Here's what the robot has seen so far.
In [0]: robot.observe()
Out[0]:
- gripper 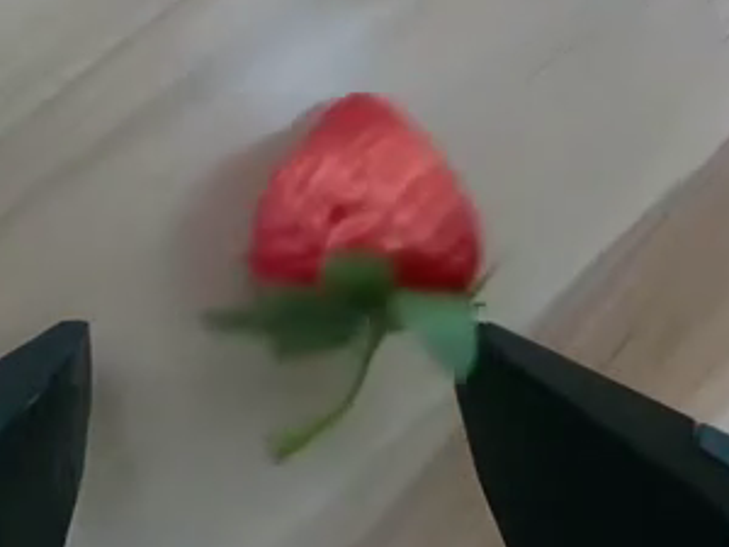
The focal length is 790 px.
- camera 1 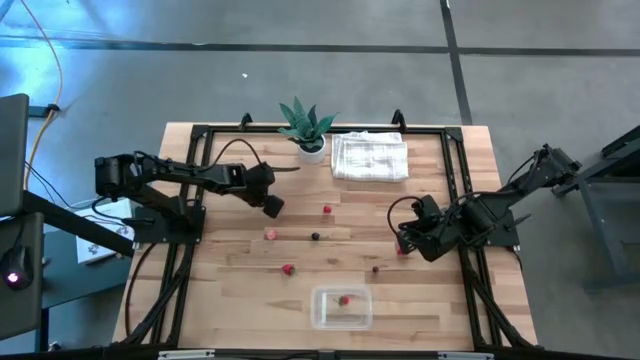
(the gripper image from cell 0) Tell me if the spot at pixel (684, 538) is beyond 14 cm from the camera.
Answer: No.
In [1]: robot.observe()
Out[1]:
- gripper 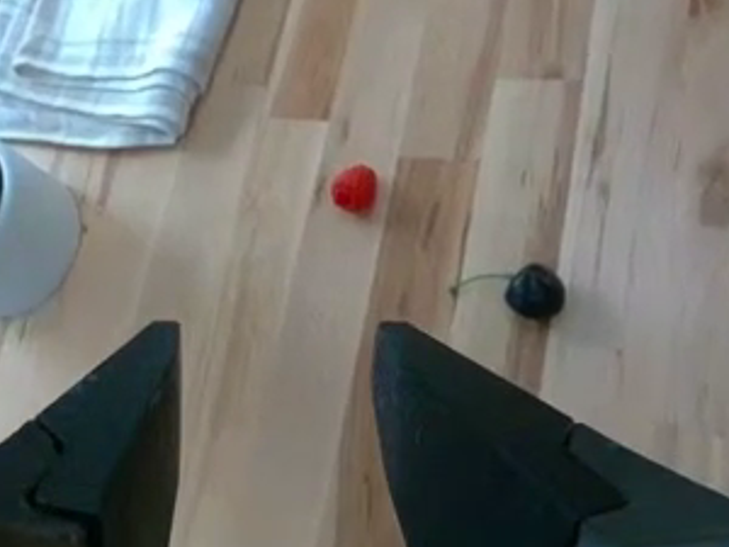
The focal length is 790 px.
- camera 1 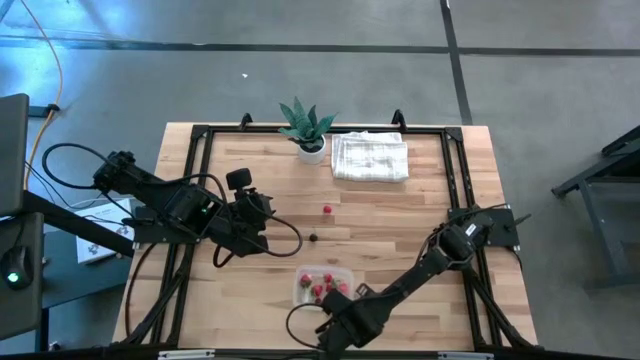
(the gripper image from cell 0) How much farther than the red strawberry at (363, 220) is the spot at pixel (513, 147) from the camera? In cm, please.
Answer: Around 2.3 cm.
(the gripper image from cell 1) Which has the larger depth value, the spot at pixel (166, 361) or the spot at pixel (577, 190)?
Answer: The spot at pixel (577, 190).
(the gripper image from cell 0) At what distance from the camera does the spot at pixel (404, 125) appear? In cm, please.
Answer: Around 12.6 cm.
